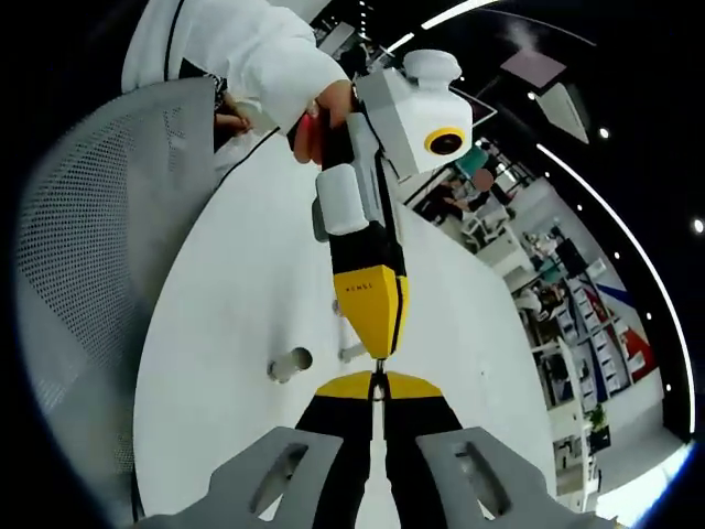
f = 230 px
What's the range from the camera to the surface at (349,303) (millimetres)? It's about 109 millimetres away.
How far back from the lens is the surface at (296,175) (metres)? Approximately 0.423 metres.
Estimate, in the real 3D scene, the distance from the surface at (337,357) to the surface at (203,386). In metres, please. Looks like 0.161 metres.
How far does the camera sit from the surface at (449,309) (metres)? 0.507 metres, roughly.
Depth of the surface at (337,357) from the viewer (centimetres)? About 26.7 centimetres.
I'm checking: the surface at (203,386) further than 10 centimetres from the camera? Yes.
